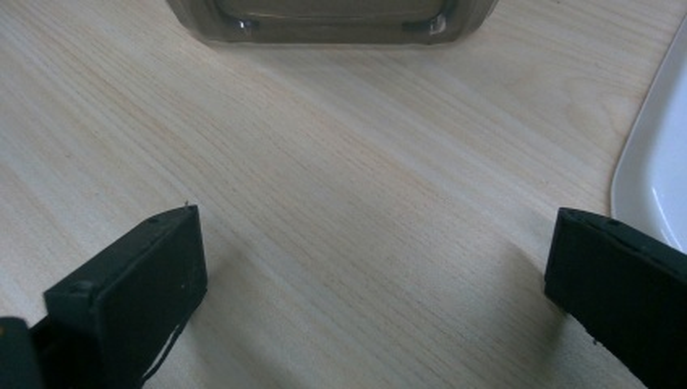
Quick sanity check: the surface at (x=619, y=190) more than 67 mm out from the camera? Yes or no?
Yes
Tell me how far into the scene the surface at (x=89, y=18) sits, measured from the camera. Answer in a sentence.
The surface at (x=89, y=18) is at a depth of 148 mm.
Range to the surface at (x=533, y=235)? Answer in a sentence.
In this image, the depth of the surface at (x=533, y=235) is roughly 103 mm.
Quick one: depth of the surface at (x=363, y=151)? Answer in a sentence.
Looking through the camera, the surface at (x=363, y=151) is about 117 mm away.
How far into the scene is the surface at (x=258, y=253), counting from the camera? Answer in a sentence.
The depth of the surface at (x=258, y=253) is 102 mm.
